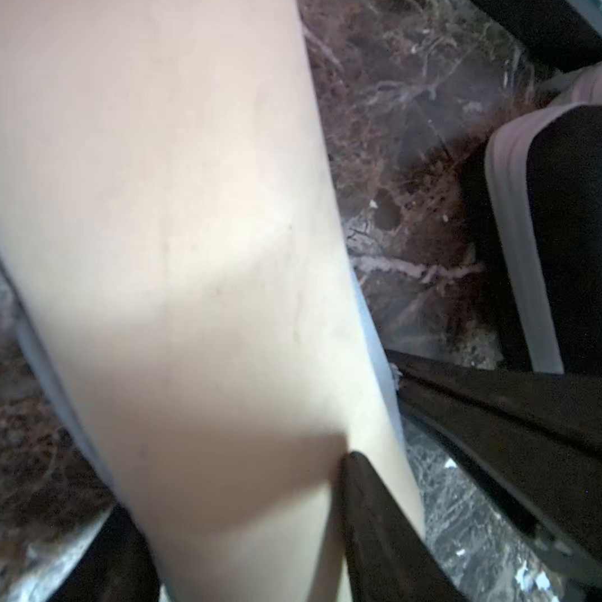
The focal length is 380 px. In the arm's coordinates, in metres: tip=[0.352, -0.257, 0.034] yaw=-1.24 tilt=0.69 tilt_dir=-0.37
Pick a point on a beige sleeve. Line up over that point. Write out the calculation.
Beige sleeve: pixel (104, 65)
Where the gripper would land: (246, 471)
Gap right in the picture: about -0.038 m
Gap up in the picture: about 0.077 m
Picture right, in the arm's axes = (cos(yaw), sin(yaw)) = (cos(-1.24), sin(-1.24)) = (0.325, -0.946)
Picture up, in the arm's axes = (-sin(yaw), cos(yaw)) = (0.946, 0.325)
Move = gap right * picture right + gap up * picture up = -0.038 * (0.325, -0.946) + 0.077 * (0.946, 0.325) = (0.060, 0.061) m
Target = tip + move = (0.352, -0.257) + (0.060, 0.061) = (0.412, -0.196) m
Length of the move = sqrt(0.060^2 + 0.061^2) = 0.086 m
Lined up before the move (within 0.02 m)? 0.086 >= 0.02, so no
